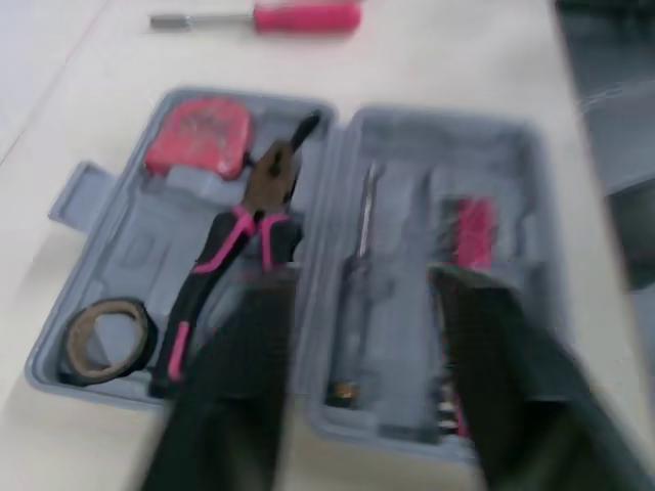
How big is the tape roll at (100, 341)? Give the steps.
Physical span ~ 4.5 cm
Endpoints: (62, 341), (156, 341)
Span in the image = 156 - 62 = 94 px
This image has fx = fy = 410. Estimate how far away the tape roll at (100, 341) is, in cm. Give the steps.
Distance = focal length * physical span / span in the image = 410 * 4.5 / 94 = 19.6 cm
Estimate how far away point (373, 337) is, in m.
0.198
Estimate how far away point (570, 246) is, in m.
0.237
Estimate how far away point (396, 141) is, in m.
0.258
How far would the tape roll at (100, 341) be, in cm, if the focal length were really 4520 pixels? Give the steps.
Distance = focal length * physical span / span in the image = 4520 * 4.5 / 94 = 216.4 cm
